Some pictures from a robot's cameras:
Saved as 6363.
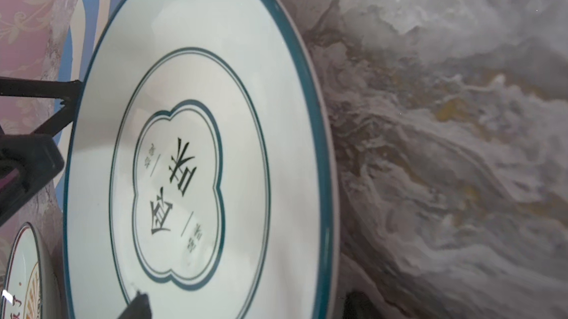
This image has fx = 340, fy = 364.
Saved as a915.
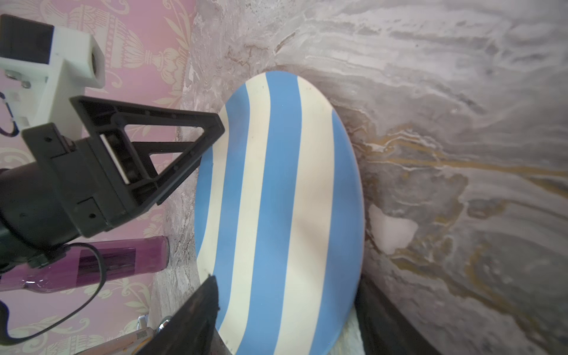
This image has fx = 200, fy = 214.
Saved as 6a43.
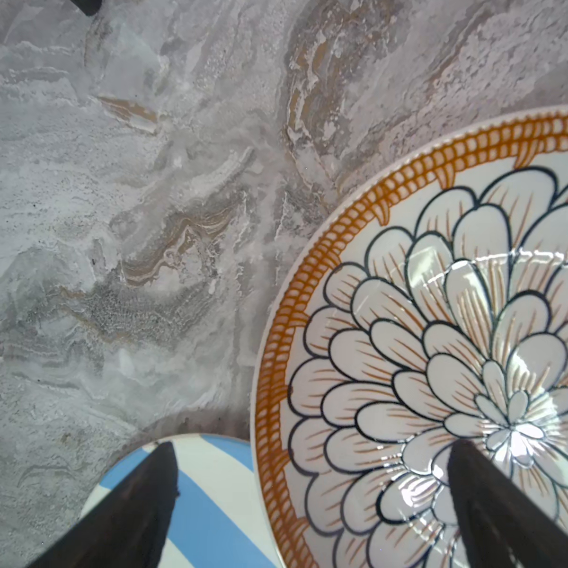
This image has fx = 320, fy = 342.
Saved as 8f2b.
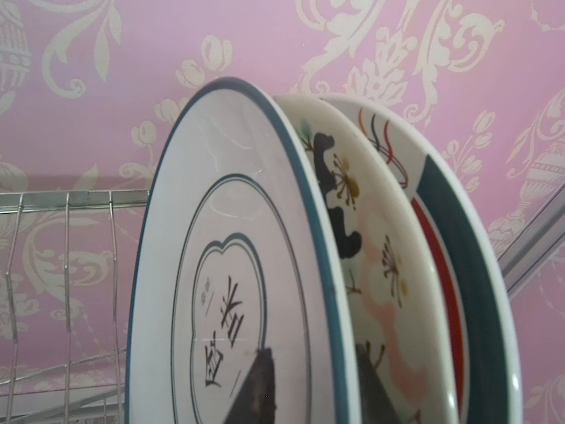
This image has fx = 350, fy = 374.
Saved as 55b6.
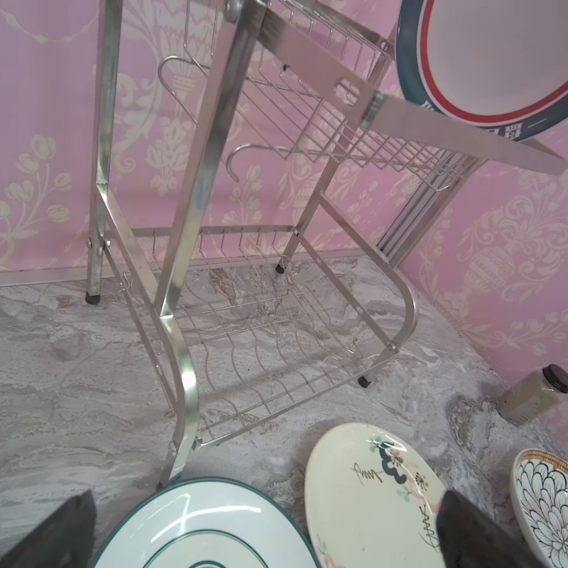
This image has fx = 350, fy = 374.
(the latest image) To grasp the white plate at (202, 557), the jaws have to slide left.
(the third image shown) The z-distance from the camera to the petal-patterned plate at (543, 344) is 132 mm.
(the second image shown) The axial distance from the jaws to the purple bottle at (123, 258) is 151 mm.
